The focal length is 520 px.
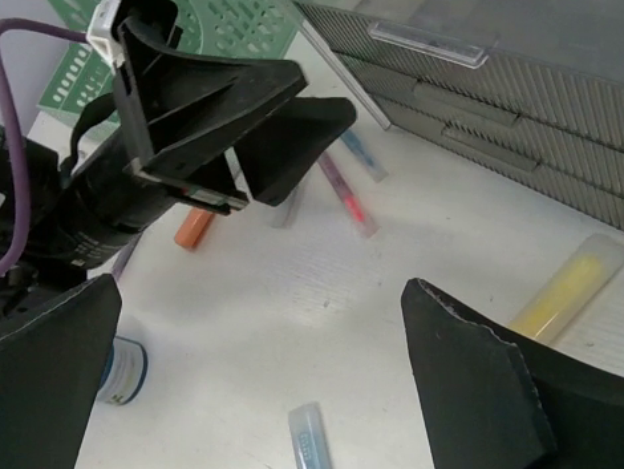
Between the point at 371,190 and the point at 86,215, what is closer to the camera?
the point at 86,215

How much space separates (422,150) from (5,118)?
0.295m

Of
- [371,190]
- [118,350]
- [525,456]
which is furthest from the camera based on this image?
[118,350]

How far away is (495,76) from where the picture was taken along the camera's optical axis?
9.46 inches

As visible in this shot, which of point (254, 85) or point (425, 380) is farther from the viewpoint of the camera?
point (254, 85)

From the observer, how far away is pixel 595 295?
0.313m

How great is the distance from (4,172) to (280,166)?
15.2cm

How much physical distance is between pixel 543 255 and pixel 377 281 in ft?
0.380

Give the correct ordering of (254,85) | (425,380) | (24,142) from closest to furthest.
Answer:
(425,380), (254,85), (24,142)

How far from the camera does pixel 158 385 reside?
478mm

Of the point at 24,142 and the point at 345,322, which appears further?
the point at 345,322

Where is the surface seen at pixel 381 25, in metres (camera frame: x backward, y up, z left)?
(-0.268, 0.107, -0.036)

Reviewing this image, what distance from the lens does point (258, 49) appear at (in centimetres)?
54.2

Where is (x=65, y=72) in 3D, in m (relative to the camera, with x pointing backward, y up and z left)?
(-0.685, 0.221, 0.335)

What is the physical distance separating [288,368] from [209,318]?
0.350 feet

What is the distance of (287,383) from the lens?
404mm

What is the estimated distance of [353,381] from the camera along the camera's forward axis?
37.5cm

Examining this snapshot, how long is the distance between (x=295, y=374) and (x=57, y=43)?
33.11 inches

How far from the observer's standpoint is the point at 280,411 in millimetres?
398

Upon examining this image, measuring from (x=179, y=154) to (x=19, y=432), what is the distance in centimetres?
16.8

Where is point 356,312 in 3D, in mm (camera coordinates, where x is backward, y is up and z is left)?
(-395, -59, -33)

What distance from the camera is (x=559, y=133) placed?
0.816ft

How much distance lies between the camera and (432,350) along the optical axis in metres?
0.125
